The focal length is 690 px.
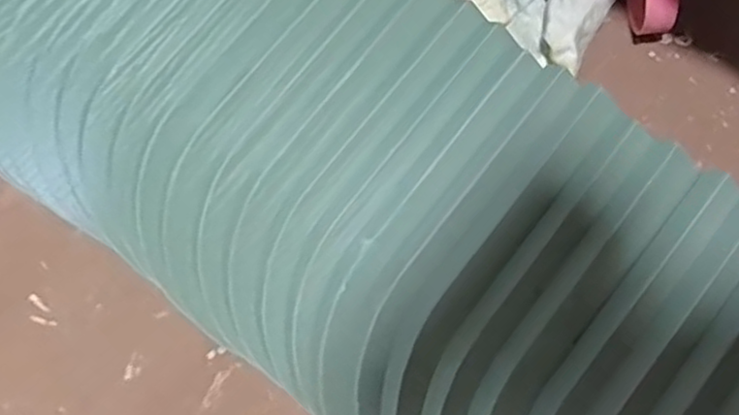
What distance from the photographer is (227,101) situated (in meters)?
0.29

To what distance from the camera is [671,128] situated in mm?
364

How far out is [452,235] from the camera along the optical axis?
10.45 inches

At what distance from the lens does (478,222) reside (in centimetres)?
26.4

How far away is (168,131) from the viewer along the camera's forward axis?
11.71 inches

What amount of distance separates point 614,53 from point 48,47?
0.924ft

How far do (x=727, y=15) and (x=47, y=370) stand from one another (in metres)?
0.42

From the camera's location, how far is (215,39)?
0.993 feet

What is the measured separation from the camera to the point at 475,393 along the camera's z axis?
0.846 feet

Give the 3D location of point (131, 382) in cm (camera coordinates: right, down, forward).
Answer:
(-11.9, 9.0, 39.3)

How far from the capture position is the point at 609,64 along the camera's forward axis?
1.237 ft

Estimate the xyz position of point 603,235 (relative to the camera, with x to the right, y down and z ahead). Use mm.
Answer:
(89, 10, 249)

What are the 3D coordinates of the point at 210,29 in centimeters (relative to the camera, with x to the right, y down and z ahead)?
(-6.4, -7.6, 30.5)

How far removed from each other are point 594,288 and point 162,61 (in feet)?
0.65

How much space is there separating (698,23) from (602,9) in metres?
0.06

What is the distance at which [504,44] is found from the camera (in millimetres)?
280

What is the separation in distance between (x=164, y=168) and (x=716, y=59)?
0.30 metres
